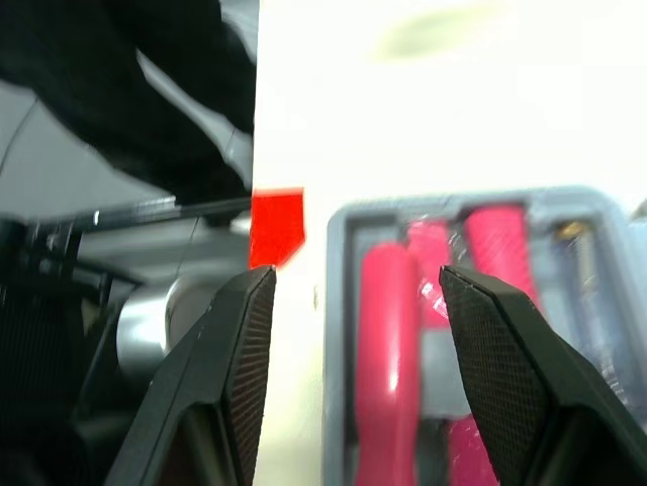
The point at <455, 194> or the point at <271, 169>, which one's closer?
The point at <455, 194>
Looking at this photo, would you say the point at <457, 34> is nearer to the camera than the point at <468, 198>? Return a boolean.
False
From the viewpoint of this shot, is the point at <325, 408> under 10 inches away? Return a boolean.
True
Note to self: check how much farther the point at <345, 293> is from the camera than the point at <433, 470>.
1.2 inches
